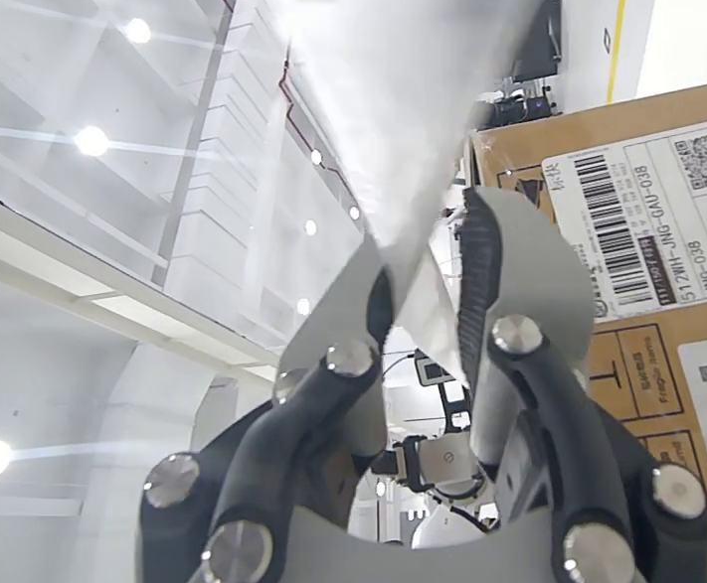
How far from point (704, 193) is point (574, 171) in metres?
0.053

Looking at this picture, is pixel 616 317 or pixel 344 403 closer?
pixel 344 403

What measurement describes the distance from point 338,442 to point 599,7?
10.274 feet

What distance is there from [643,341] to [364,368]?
12.9 centimetres

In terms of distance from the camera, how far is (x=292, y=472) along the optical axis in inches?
2.92

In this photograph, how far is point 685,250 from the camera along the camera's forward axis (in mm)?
163

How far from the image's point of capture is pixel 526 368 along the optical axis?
8.1 centimetres

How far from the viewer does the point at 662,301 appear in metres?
0.162

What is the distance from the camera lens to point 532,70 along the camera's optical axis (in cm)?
376.2

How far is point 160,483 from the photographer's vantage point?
0.249ft

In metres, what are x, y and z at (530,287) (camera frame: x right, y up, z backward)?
(0.036, 0.001, -0.095)

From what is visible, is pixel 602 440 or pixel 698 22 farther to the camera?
pixel 698 22

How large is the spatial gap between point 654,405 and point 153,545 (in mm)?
157

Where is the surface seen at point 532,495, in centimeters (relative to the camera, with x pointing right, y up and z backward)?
(2.7, -3.2, -7.4)

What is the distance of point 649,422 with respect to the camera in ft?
0.511

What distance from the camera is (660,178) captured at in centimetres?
17.3

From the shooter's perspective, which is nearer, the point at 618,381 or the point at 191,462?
the point at 191,462
